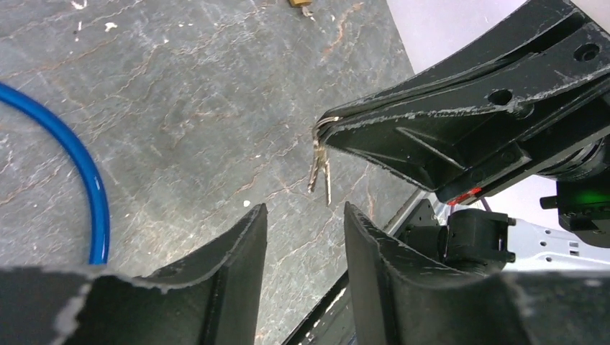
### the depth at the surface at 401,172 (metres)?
Roughly 0.171 m from the viewpoint.

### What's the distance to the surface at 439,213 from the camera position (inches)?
It's 22.7 in away.

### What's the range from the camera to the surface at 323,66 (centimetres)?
Around 44.3 cm.

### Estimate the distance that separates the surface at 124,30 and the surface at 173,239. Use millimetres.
That's roughly 192 mm.

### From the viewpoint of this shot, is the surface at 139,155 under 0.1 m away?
No.

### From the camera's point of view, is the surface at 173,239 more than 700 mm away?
No.

